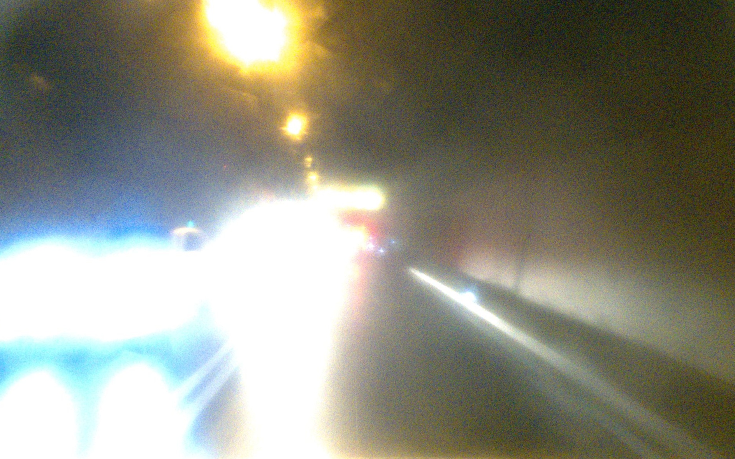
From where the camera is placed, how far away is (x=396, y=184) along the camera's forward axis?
3027 inches

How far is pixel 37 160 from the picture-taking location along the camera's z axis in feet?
43.0

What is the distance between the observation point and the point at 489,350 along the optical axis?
313 inches

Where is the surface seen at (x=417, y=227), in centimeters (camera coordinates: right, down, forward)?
(612, -20, 7692)

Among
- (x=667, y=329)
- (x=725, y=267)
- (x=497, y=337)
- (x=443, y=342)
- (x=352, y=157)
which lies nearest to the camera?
(x=725, y=267)

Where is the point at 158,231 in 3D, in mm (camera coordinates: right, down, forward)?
(-3210, 33, 9690)

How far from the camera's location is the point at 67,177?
583 inches

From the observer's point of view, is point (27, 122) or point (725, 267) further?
point (27, 122)

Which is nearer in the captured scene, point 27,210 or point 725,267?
point 725,267

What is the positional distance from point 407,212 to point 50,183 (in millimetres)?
63821

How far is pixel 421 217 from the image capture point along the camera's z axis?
77.0 metres

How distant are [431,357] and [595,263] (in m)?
3.55

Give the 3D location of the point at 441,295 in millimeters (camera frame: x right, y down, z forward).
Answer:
(1677, 1423, 14249)

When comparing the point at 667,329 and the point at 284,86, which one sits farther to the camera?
the point at 284,86

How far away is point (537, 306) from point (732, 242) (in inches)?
200

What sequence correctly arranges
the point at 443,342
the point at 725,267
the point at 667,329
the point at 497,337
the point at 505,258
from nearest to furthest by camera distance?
1. the point at 725,267
2. the point at 667,329
3. the point at 443,342
4. the point at 497,337
5. the point at 505,258

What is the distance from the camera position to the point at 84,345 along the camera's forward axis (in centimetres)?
931

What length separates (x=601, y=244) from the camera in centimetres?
947

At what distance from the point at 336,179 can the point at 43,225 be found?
208 feet

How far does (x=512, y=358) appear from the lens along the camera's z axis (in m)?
7.77

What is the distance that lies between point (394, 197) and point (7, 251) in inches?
2590

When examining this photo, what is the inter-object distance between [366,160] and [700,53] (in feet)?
231

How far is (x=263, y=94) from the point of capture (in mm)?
17040
